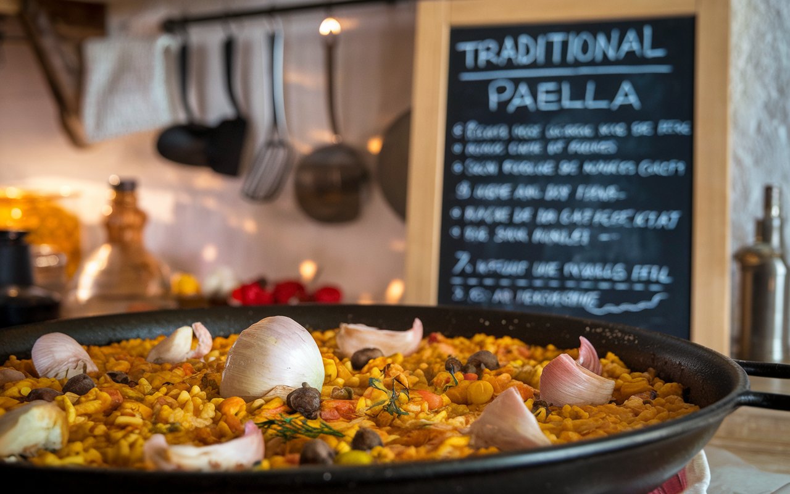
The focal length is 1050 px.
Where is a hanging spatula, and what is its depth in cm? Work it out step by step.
Location: (276, 139)
Edges: (265, 200), (281, 31)
Apparent span = √((281 - 265)² + (200 - 31)²) = 170 px
True span ≈ 30.5 cm
Depth = focal length × true span / apparent span = 1050 × 30.5 / 170 = 188.4 cm
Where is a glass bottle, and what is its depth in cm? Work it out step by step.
Location: (120, 265)
Edges: (113, 312), (134, 180)
Apparent span = √((134 - 113)² + (312 - 180)²) = 134 px
True span ≈ 22.3 cm
Depth = focal length × true span / apparent span = 1050 × 22.3 / 134 = 174.7 cm
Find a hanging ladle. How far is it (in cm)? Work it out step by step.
Location: (332, 161)
Edges: (331, 17), (331, 221)
Apparent span = 221 - 17 = 204 px
True span ≈ 34.9 cm
Depth = focal length × true span / apparent span = 1050 × 34.9 / 204 = 179.6 cm
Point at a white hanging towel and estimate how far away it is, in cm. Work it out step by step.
Location: (129, 85)
Edges: (87, 140), (168, 34)
Apparent span = √((168 - 87)² + (140 - 34)²) = 133 px
True span ≈ 24.5 cm
Depth = focal length × true span / apparent span = 1050 × 24.5 / 133 = 193.4 cm
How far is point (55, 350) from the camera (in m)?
1.07
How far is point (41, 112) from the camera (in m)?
2.15
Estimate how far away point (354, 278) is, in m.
1.84
